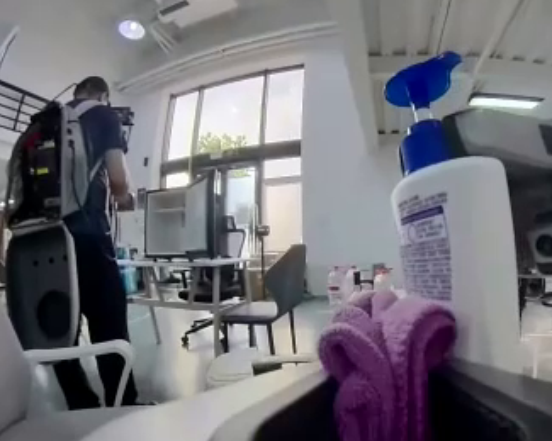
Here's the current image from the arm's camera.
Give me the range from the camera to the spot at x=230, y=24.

4629 mm

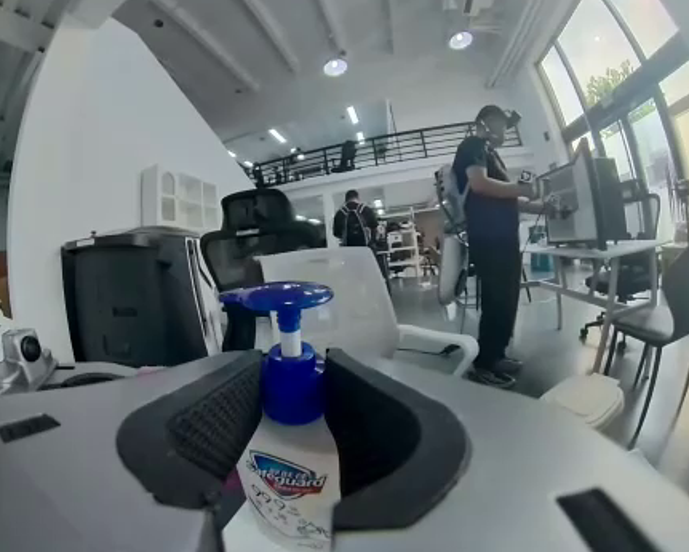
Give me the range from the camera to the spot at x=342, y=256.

914 mm

